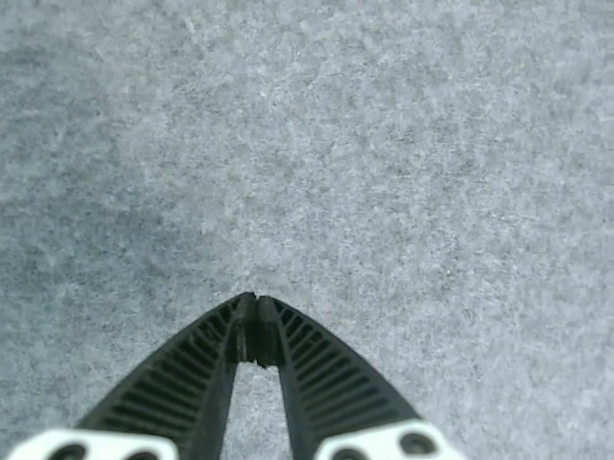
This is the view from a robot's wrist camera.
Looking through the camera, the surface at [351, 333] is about 18.3 centimeters away.
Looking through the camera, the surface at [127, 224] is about 18.4 centimeters away.
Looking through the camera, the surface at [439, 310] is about 18.6 centimeters away.
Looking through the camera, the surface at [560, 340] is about 18.7 centimeters away.
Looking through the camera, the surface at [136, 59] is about 19.0 centimeters away.
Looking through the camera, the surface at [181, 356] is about 9.7 centimeters away.
